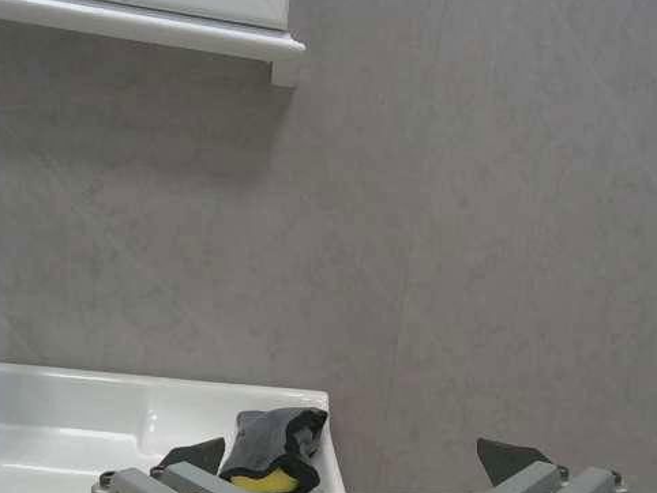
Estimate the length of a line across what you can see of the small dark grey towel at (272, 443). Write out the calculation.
Actual size ≈ 8.2 cm
Opposite edges: (237, 437), (314, 452)
Size in pixels = √((314 - 237)² + (452 - 437)²) = 78 px
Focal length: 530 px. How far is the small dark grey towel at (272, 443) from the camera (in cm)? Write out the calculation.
Depth = focal length · actual size / size in pixels = 530 · 8.2 / 78 = 55.7 cm
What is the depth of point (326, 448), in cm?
56.6
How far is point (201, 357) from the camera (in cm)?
65.2
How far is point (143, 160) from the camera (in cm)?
59.8
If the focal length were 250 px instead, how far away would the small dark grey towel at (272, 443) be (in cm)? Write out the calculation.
Depth = focal length · actual size / size in pixels = 250 · 8.2 / 78 = 26.3 cm
